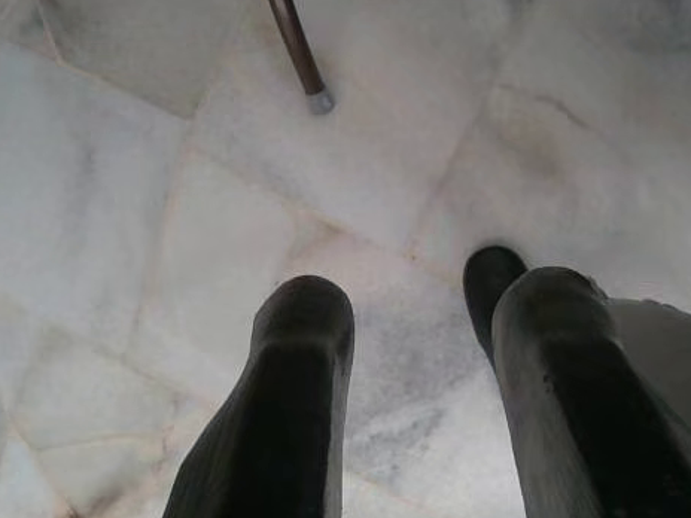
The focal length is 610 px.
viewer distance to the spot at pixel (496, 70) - 0.56 m
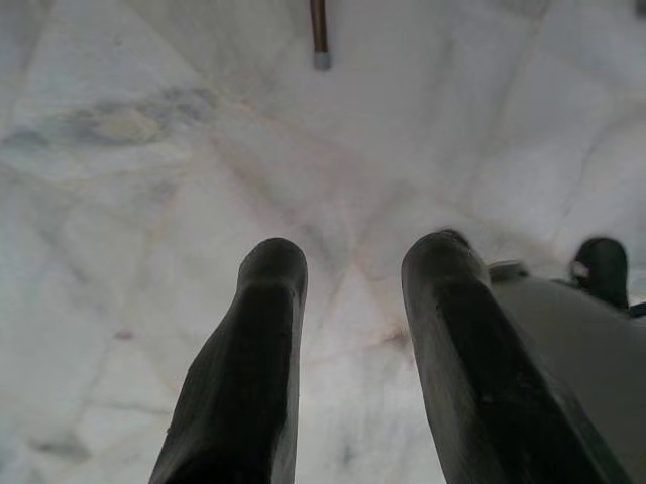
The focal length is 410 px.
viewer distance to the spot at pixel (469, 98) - 0.55 m
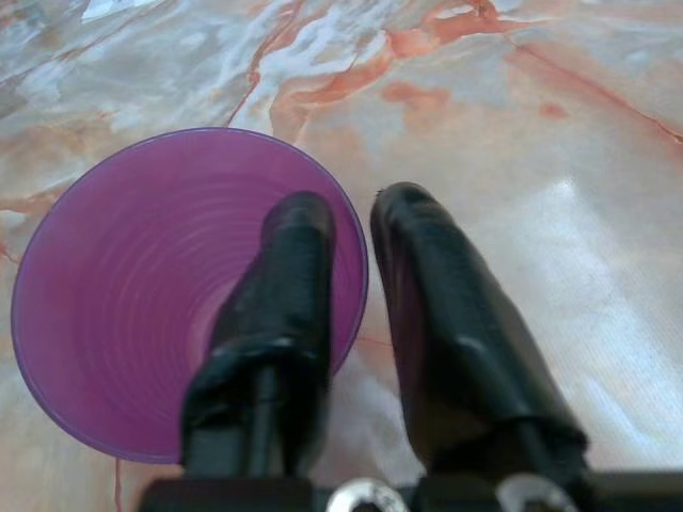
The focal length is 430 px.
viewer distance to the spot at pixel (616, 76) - 0.22 m
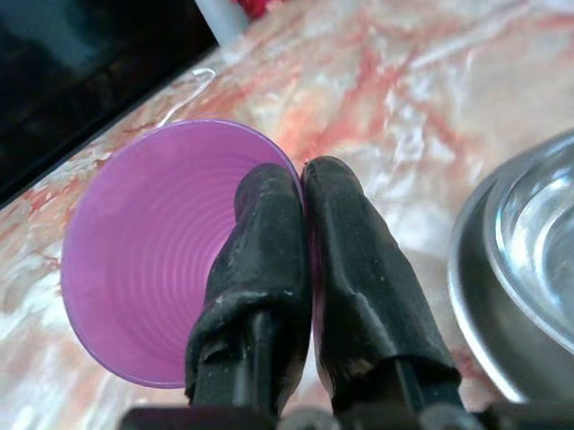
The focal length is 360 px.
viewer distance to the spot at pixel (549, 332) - 0.14 m
